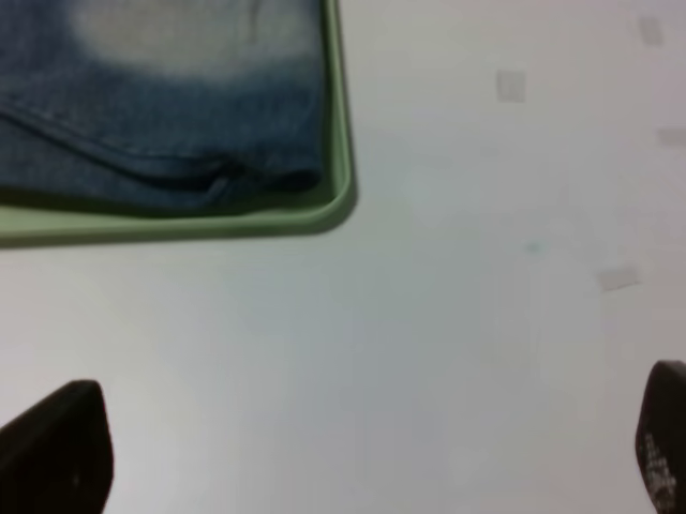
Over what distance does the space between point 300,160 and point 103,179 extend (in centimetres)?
11.9

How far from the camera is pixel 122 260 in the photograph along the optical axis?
392 millimetres

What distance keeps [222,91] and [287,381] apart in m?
0.184

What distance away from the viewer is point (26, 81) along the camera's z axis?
411 mm

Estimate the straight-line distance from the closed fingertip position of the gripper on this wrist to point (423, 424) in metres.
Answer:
0.243

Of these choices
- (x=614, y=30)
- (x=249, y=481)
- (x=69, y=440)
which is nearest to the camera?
(x=69, y=440)

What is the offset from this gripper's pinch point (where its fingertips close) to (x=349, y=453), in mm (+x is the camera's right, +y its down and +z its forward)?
(-2, 72, 224)

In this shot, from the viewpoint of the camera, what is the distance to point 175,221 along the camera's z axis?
15.56 inches

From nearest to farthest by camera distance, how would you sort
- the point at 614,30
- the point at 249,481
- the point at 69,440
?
the point at 69,440 → the point at 249,481 → the point at 614,30

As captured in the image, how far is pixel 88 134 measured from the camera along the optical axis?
1.298 ft

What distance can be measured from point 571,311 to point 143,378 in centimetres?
25.1

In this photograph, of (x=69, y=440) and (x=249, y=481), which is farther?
(x=249, y=481)

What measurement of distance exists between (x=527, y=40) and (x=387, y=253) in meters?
0.202

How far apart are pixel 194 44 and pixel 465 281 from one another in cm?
22.9

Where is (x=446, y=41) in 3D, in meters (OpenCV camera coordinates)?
(0.072, -0.160, 0.471)

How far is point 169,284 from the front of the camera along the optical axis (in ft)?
1.270

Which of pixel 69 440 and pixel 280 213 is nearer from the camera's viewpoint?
pixel 69 440

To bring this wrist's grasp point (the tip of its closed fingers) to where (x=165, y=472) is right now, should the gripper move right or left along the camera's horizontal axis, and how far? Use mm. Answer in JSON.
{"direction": "left", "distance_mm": 98}

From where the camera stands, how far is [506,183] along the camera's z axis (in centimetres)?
42.3

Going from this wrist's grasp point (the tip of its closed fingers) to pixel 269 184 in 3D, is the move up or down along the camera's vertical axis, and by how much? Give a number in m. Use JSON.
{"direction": "up", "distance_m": 0.078}

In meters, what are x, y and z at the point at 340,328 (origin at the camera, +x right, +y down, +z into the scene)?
(-0.004, 0.038, 0.378)

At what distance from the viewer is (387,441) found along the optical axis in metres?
0.351

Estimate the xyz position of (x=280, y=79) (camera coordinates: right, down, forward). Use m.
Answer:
(-0.042, -0.115, 0.411)

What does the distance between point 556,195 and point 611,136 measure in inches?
2.46

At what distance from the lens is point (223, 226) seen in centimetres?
39.4

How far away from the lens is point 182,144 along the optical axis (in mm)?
391
